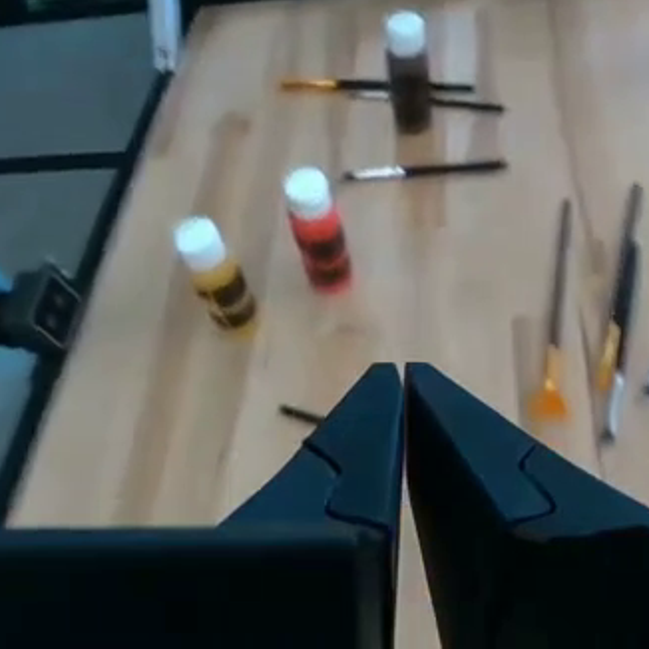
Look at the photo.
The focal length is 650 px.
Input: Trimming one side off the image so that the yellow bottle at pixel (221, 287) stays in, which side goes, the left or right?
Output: right
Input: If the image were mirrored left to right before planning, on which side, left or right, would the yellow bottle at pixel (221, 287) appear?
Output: right
